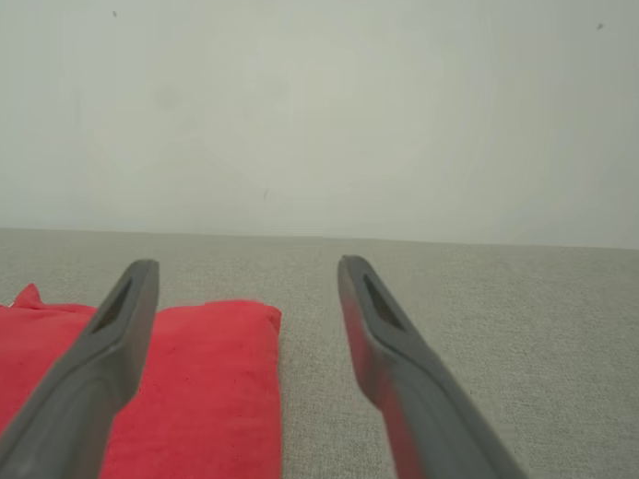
point 426,169 z-depth	60 centimetres
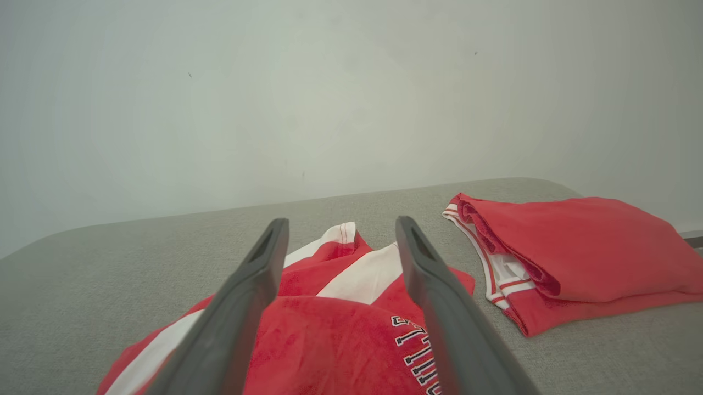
point 386,330 z-depth	19 centimetres
